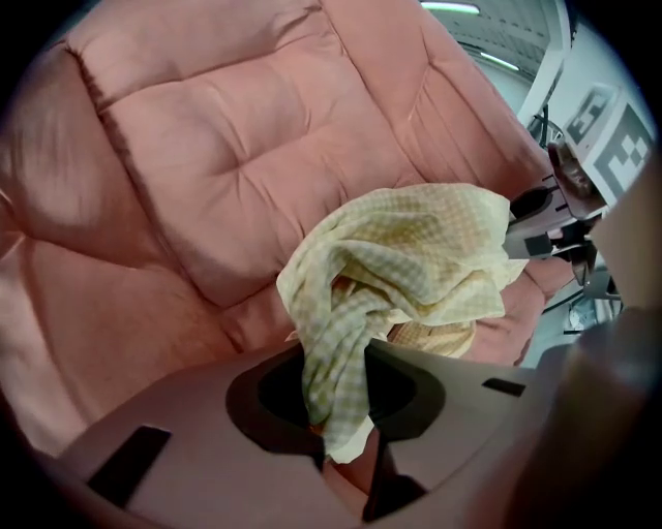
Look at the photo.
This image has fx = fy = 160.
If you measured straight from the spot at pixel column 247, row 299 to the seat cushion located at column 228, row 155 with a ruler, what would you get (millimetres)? 168 millimetres
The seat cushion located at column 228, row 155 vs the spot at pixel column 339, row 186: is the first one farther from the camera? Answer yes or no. no
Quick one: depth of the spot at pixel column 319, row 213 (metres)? 0.207 metres
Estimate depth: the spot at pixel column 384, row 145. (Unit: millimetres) 207 millimetres
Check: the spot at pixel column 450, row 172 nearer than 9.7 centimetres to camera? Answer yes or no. no
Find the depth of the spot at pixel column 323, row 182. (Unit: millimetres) 200 millimetres
